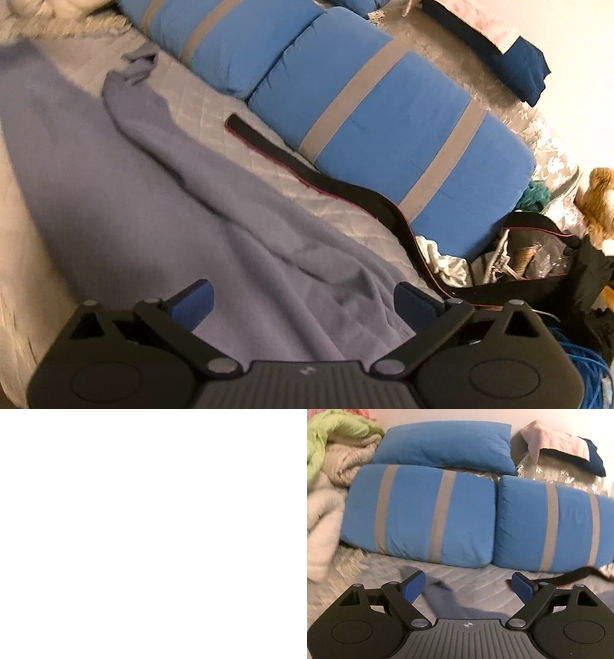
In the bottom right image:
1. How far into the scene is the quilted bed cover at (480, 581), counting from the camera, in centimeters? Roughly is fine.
50 cm
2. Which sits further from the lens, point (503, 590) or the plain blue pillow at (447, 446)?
the plain blue pillow at (447, 446)
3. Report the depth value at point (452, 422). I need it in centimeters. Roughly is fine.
62 cm
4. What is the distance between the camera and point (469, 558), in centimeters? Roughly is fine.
55 cm
